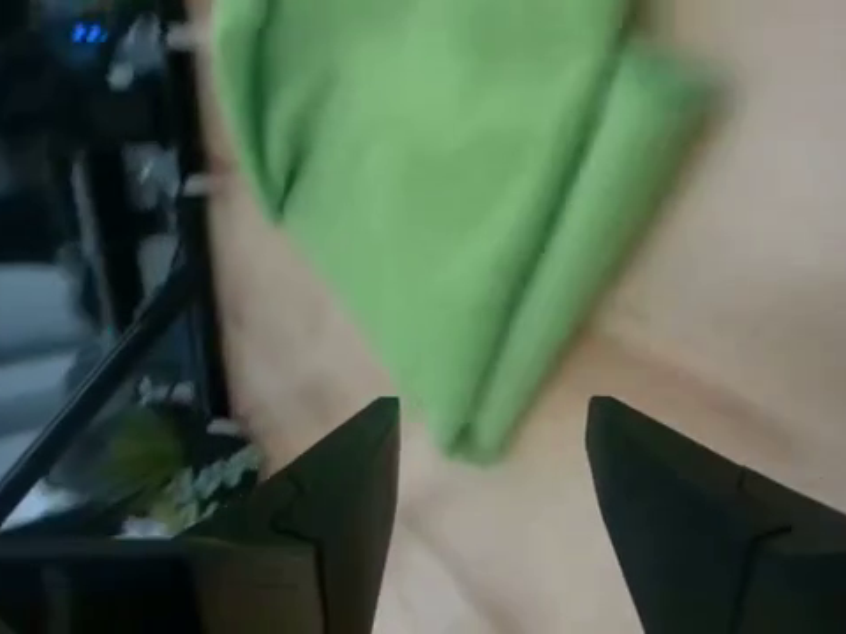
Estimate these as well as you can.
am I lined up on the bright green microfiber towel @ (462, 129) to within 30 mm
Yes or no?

no

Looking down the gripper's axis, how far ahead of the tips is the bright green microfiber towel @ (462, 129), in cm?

7.3 cm

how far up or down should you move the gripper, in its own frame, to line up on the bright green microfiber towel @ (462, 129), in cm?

up: 4.9 cm

